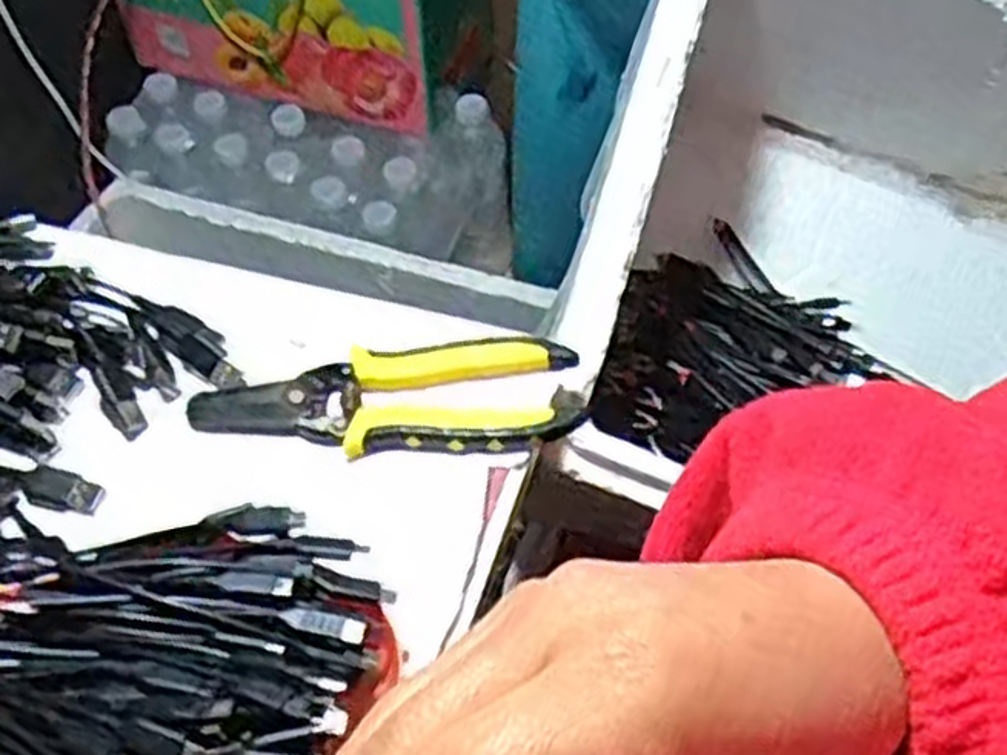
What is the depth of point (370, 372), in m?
0.48
